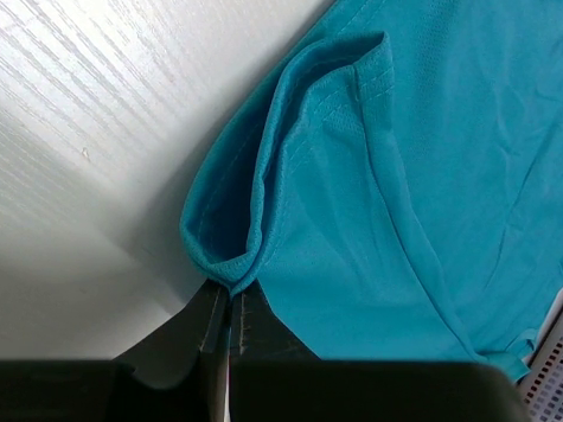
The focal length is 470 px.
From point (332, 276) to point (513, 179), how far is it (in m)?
0.205

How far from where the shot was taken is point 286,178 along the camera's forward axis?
165mm

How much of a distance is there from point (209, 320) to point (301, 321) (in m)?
0.099

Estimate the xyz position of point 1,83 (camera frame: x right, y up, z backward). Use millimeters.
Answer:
(-63, 29, -102)

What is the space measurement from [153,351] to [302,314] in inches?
4.63

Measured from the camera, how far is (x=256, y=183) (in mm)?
148

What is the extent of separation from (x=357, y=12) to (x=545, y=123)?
240 mm

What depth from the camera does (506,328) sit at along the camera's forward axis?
451 mm

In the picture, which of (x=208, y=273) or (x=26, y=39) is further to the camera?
(x=208, y=273)

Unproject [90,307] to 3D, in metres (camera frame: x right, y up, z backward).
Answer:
(-0.058, -0.029, -0.136)

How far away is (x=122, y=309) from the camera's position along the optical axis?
14.5cm

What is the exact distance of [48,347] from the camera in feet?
0.427

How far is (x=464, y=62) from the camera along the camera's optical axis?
0.236 m

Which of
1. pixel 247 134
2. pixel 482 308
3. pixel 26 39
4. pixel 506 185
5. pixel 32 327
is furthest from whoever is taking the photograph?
pixel 482 308

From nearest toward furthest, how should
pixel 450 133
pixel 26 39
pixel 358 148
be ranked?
pixel 26 39, pixel 358 148, pixel 450 133

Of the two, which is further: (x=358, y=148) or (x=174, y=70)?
(x=358, y=148)

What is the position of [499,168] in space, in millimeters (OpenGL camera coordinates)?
(142, 27, -313)

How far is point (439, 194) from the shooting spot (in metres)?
0.266

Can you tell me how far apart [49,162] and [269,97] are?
0.242 feet

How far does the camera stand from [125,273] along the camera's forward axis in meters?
0.141

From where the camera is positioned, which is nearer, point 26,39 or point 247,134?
point 26,39

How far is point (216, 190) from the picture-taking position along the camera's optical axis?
0.149 metres

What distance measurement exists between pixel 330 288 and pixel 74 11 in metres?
0.141
